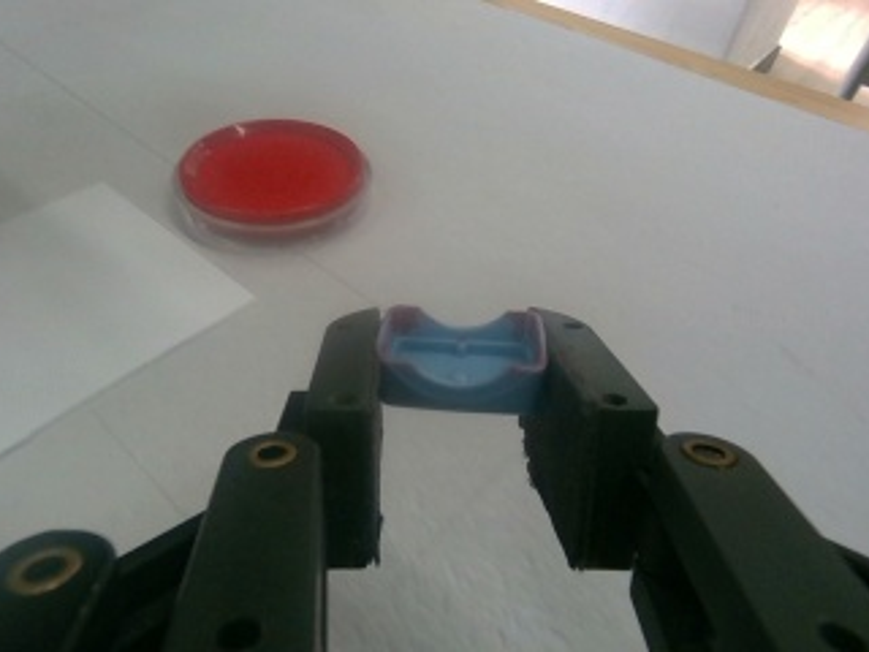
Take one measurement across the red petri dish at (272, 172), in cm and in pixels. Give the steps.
Actual size ≈ 7.4 cm
Edge pixels: (177, 177), (365, 177)
Size in the image = 365 − 177 = 188 px
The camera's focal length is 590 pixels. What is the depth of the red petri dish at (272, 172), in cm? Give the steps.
Distance from the camera = focal length × actual size ÷ size in the image = 590 × 7.4 ÷ 188 = 23.2 cm
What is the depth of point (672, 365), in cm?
19.8
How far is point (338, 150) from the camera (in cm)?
25.6
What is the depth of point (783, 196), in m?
0.276
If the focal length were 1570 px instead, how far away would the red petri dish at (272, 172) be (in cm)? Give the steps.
Distance from the camera = focal length × actual size ÷ size in the image = 1570 × 7.4 ÷ 188 = 61.8 cm
